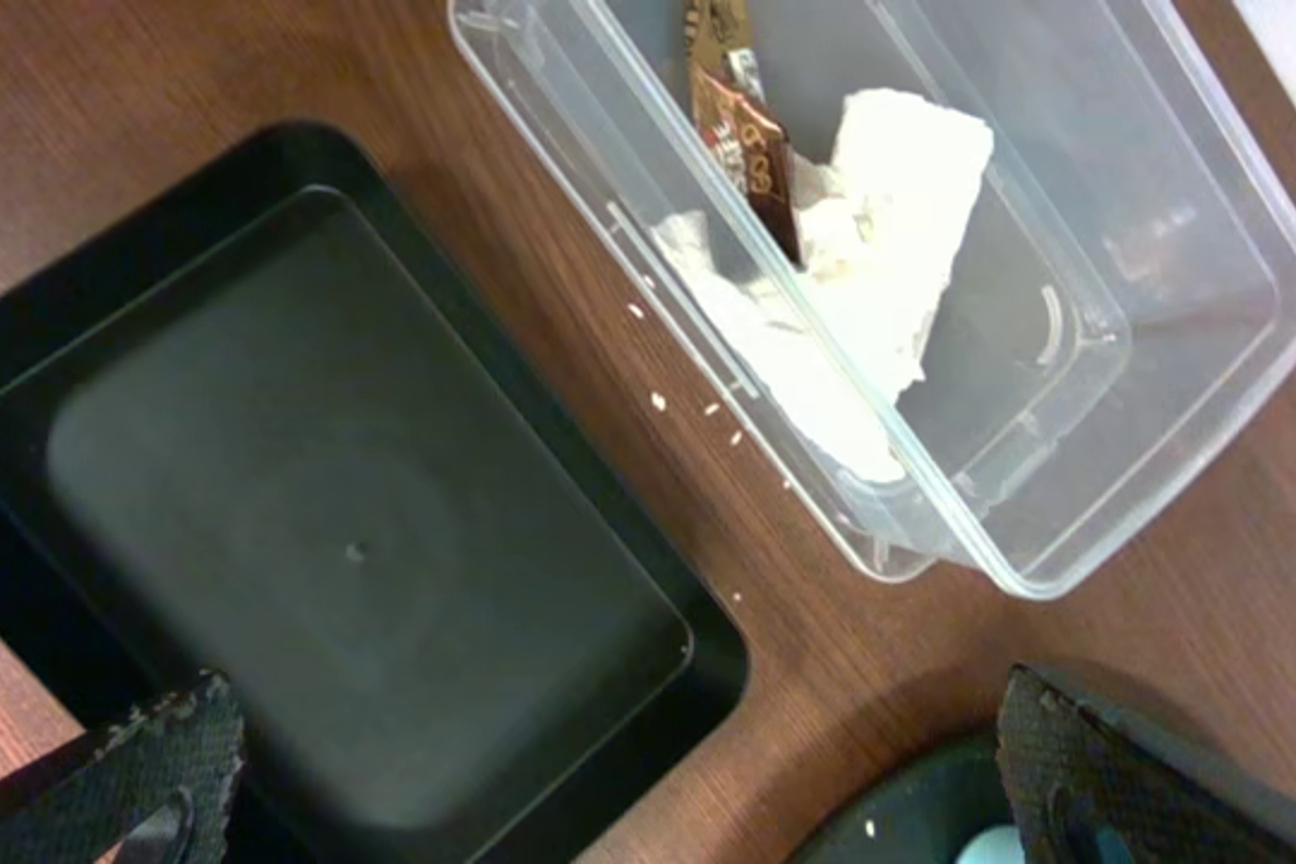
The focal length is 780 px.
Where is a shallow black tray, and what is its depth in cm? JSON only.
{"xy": [231, 464], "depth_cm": 29.8}
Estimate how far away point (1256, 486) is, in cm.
41.3
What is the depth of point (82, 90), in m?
0.29
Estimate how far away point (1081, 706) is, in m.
0.08
